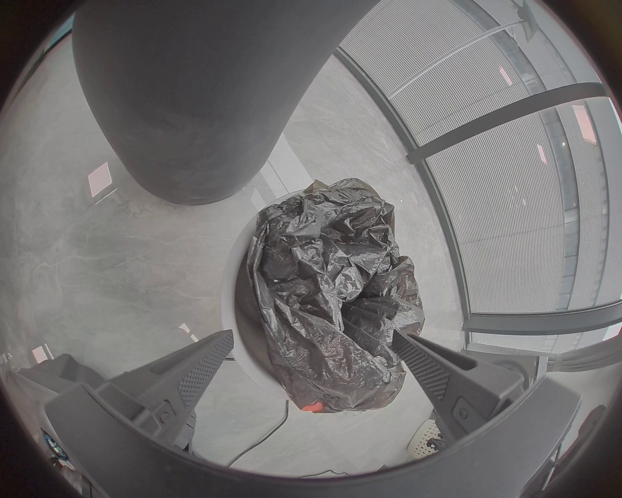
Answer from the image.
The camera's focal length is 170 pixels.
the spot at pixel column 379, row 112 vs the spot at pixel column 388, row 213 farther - the spot at pixel column 379, row 112
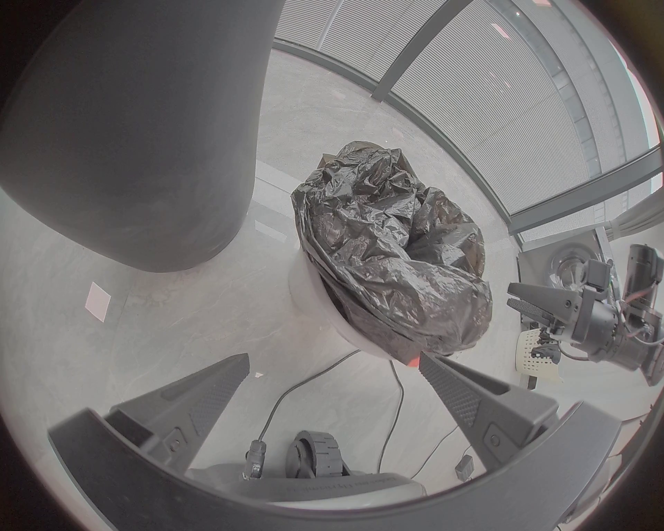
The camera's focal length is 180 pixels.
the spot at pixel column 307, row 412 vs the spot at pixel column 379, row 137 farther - the spot at pixel column 379, row 137
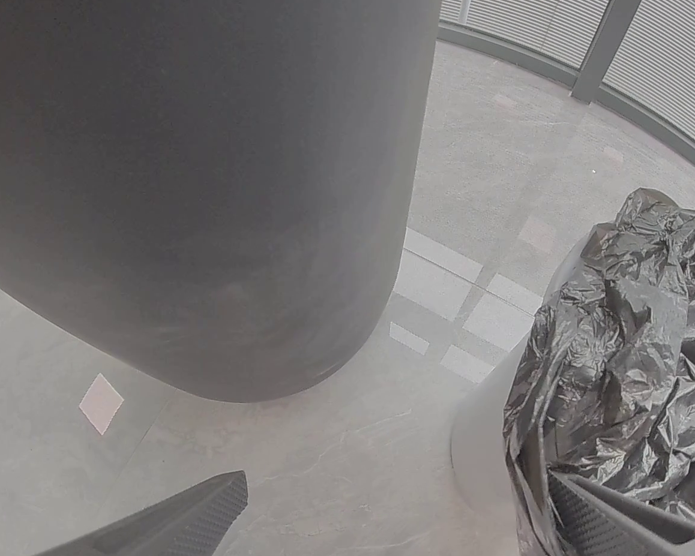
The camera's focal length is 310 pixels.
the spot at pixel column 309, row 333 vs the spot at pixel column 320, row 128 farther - the spot at pixel column 309, row 333
